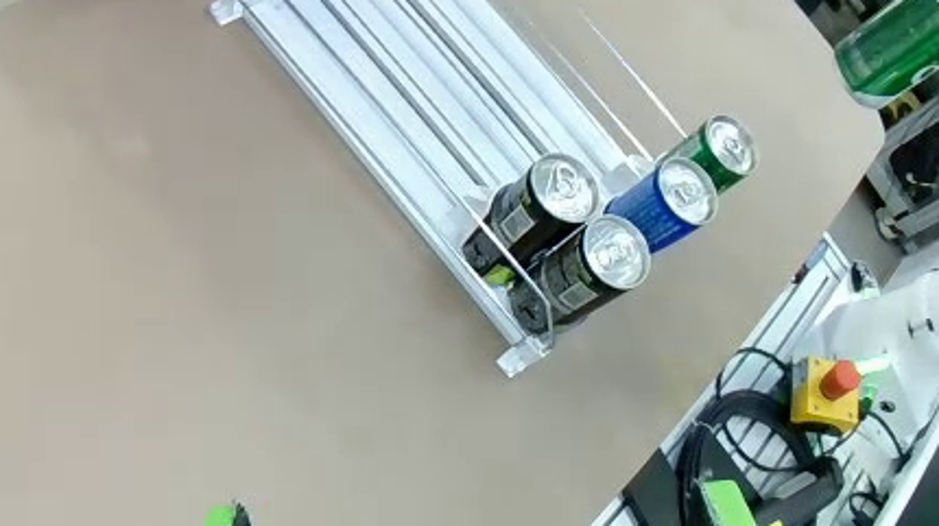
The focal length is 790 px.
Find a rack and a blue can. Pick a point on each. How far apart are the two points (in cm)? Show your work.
Rack: pixel (435, 66), depth ≈ 65.5 cm
Blue can: pixel (671, 201), depth ≈ 51.6 cm
Difference across the image ≈ 20.4 cm
Depth difference = 65.5 - 51.6 = 13.9 cm
Distance = sqrt(difference across the image^2 + depth difference^2) = sqrt(20.4^2 + 13.9^2) = 24.7 cm
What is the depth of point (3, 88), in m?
0.520
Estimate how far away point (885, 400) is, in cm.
86.7
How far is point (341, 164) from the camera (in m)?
0.598
